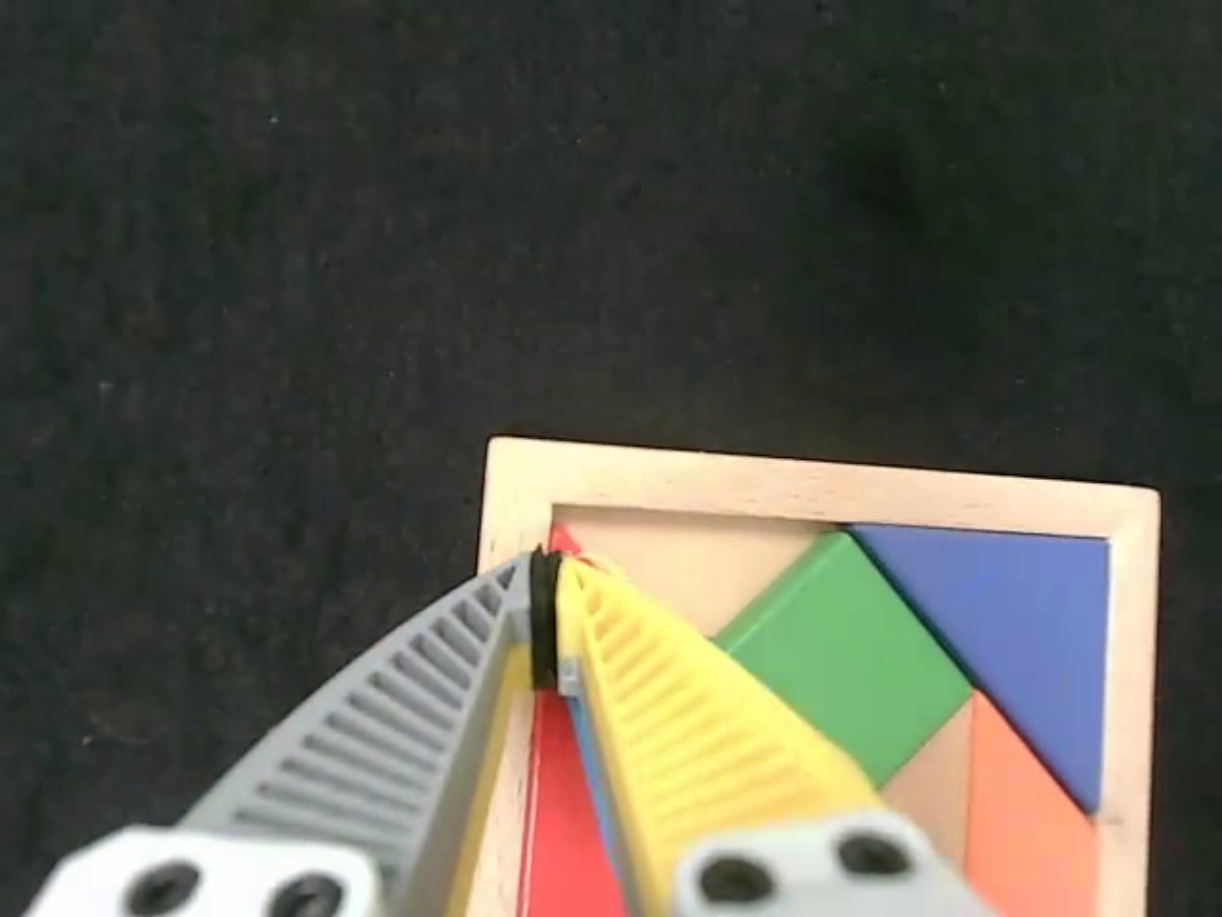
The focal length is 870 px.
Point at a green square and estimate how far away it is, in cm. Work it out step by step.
Pixel: (841, 652)
Opposite edges: (776, 582), (932, 734)
Size in pixels = √((932 - 776)² + (734 - 582)²) = 218 px
True size ≈ 3.7 cm
Distance from the camera = focal length × true size / size in pixels = 870 × 3.7 / 218 = 14.8 cm
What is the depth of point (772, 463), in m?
0.150
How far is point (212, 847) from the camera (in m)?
0.072
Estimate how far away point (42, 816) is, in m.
0.130
